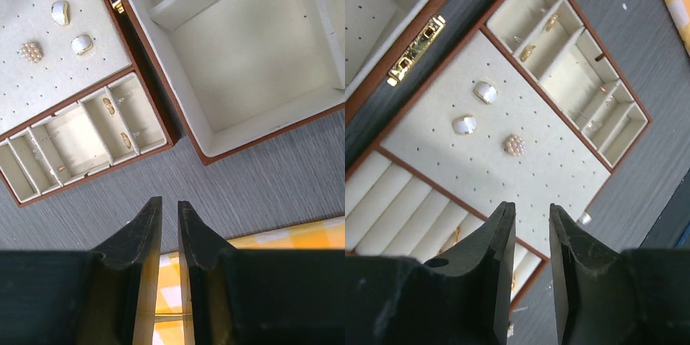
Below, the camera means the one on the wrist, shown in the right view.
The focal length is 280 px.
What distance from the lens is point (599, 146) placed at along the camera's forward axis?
0.225 meters

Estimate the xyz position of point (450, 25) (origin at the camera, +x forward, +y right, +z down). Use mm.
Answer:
(180, -42, -92)

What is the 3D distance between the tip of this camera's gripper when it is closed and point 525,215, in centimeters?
6.2

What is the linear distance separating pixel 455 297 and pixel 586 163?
0.186m

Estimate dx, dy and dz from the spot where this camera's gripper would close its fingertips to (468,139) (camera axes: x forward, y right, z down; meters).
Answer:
(0.030, -0.037, -0.040)

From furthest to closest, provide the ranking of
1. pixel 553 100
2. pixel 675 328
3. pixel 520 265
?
pixel 520 265, pixel 553 100, pixel 675 328

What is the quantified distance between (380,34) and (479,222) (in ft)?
0.414

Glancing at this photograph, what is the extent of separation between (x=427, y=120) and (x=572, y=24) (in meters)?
0.121

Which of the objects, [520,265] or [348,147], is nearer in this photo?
[348,147]

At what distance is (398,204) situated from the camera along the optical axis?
0.570 ft

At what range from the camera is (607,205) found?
0.274 meters

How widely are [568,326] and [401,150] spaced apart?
0.133 meters

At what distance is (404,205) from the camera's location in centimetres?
17.5

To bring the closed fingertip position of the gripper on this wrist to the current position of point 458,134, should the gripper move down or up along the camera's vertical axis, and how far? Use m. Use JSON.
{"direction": "up", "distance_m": 0.042}

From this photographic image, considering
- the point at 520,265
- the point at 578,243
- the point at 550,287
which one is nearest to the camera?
the point at 578,243

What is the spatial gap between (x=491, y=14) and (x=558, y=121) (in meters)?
0.081

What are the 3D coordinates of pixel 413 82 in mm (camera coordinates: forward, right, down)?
(179, -64, -56)

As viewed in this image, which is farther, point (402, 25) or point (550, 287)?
point (550, 287)

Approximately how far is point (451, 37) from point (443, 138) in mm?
66

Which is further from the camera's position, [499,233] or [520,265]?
[520,265]

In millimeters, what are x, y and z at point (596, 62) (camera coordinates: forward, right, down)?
(217, 62, -86)

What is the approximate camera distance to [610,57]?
0.679 feet

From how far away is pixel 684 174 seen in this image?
1.029 ft

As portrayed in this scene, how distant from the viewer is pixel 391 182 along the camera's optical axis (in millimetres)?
169

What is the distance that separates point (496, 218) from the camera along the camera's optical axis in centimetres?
11.7

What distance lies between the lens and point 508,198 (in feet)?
0.657

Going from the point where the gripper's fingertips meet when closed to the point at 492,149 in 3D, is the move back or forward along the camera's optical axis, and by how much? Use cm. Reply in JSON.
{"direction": "forward", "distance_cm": 3.8}
